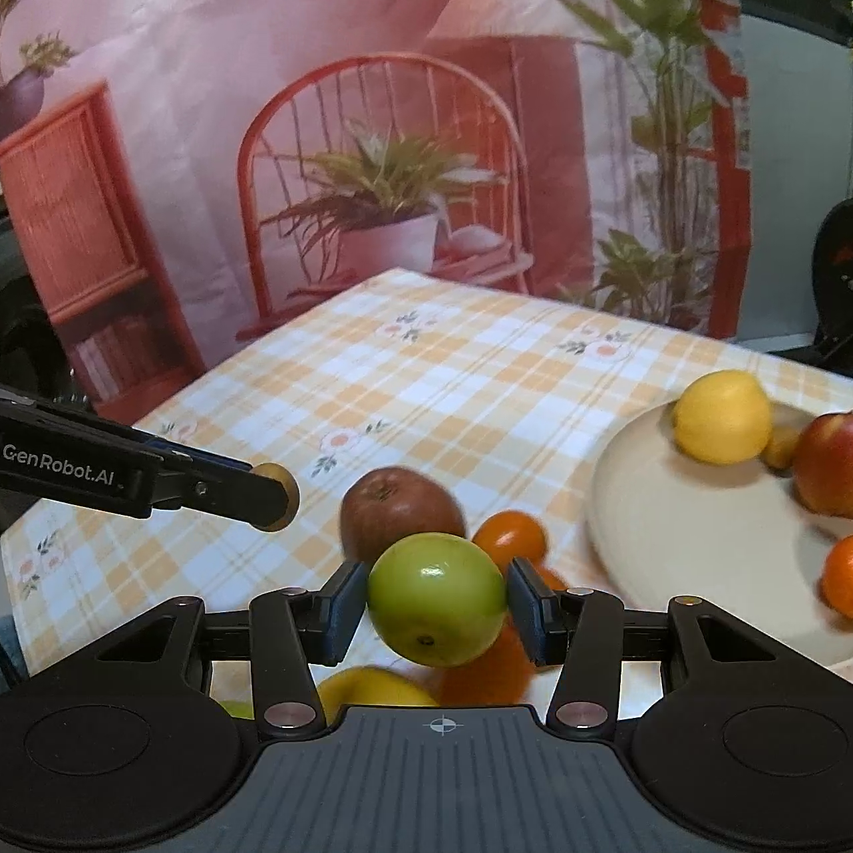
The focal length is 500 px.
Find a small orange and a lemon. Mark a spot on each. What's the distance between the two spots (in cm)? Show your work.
Small orange: pixel (506, 535), depth ≈ 22.6 cm
Lemon: pixel (724, 424), depth ≈ 24.3 cm
Difference in the image plane ≈ 13.8 cm
Depth difference = 24.3 - 22.6 = 1.7 cm
Straight-line distance = sqrt(difference in the image plane^2 + depth difference^2) = sqrt(13.8^2 + 1.7^2) = 13.9 cm
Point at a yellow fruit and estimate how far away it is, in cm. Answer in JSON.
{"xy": [358, 686], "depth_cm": 15.6}
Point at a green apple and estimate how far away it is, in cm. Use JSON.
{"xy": [435, 593], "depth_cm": 12.9}
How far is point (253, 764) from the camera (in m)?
0.048
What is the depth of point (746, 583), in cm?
20.5
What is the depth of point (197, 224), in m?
0.566
